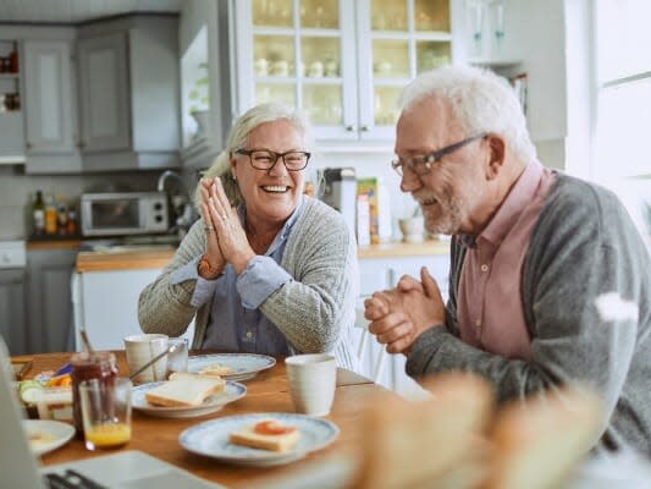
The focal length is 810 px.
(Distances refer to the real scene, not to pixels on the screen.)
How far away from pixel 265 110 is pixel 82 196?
12.6 ft

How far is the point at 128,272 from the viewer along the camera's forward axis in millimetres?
3390

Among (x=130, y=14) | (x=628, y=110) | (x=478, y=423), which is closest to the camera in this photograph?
(x=478, y=423)

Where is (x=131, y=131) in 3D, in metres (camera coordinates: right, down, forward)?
(-1.29, -0.75, 5.40)

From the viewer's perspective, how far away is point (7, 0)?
494 centimetres

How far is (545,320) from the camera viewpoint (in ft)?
3.96

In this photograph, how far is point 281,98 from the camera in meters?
3.90

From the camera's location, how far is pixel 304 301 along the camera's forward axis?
1789 millimetres

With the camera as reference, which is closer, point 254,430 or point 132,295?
point 254,430

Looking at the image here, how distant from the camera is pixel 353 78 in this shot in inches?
153

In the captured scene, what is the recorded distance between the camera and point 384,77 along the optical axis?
13.0 ft

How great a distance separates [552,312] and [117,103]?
471 centimetres

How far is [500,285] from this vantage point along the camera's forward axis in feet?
4.40

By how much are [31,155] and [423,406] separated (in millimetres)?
5589

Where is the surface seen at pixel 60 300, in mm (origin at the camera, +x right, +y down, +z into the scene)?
(-1712, 359, 5261)

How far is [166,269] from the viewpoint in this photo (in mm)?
2162

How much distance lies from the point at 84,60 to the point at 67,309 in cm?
168

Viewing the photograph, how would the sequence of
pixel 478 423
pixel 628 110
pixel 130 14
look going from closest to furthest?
pixel 478 423, pixel 628 110, pixel 130 14

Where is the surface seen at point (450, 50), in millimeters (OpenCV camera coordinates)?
(625, -972, 4052)

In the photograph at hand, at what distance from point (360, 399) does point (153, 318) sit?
819 millimetres

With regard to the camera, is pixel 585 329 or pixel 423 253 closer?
pixel 585 329

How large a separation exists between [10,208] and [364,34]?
3.21m

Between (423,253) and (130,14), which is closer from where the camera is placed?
(423,253)
